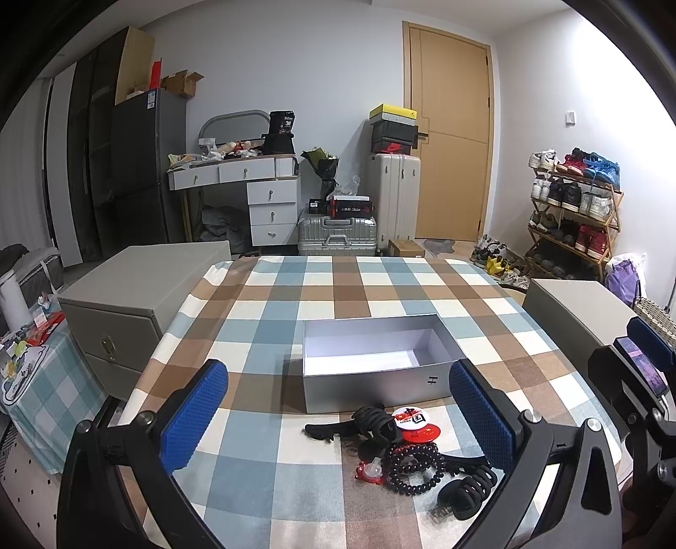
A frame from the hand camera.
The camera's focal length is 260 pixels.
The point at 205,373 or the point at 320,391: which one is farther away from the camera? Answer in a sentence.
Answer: From the camera's viewpoint, the farther of the point at 205,373 and the point at 320,391 is the point at 320,391.
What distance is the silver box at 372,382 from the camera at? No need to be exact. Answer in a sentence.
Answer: The silver box at 372,382 lies at roughly 25 centimetres from the camera.
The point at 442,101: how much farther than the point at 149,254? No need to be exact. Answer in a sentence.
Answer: The point at 442,101 is more remote from the camera than the point at 149,254 by 110 centimetres.
